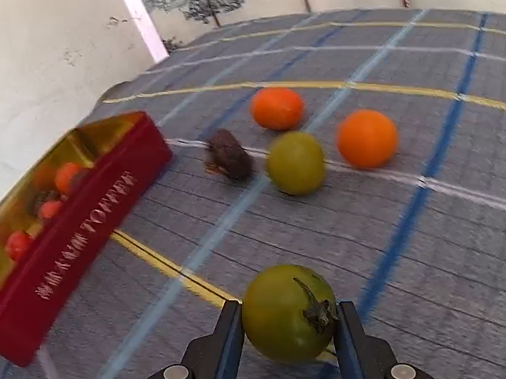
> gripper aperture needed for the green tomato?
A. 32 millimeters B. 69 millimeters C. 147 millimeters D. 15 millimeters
A.
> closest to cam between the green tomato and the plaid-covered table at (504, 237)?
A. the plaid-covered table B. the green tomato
B.
